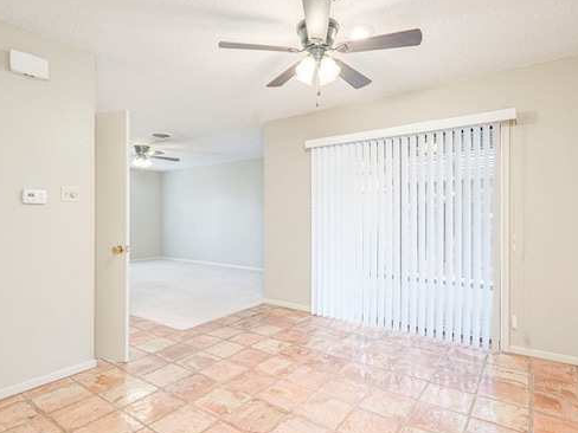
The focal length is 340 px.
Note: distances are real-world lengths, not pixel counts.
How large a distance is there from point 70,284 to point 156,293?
2.88 metres

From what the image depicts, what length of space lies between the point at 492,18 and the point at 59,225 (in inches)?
130

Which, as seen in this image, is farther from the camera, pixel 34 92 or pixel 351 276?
pixel 351 276

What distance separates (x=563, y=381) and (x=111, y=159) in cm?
383

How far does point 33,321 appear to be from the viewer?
7.81 ft

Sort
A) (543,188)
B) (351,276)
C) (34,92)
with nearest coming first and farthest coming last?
(34,92) → (543,188) → (351,276)

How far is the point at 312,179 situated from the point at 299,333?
70.1 inches

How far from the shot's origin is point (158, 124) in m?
4.88

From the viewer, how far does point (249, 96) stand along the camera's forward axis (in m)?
3.67

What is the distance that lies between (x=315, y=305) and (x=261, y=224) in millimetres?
3788

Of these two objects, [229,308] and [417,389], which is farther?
[229,308]

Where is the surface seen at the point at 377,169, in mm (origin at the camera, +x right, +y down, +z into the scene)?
(944, -504, 3652)

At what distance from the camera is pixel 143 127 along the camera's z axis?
5008mm

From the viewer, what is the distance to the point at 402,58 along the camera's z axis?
9.01 ft

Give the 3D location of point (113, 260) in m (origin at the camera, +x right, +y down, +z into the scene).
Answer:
(-1.44, 0.36, 2.80)

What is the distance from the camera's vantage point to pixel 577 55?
2.68 metres

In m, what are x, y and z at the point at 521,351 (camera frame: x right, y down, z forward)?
(1.99, 1.16, 2.96)

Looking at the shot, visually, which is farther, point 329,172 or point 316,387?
point 329,172

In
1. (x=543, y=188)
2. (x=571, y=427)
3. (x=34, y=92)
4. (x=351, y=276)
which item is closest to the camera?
(x=571, y=427)

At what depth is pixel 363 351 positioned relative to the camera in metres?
3.04

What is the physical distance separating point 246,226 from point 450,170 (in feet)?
17.8

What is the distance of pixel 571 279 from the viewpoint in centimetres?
276

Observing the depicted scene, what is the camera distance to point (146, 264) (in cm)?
856
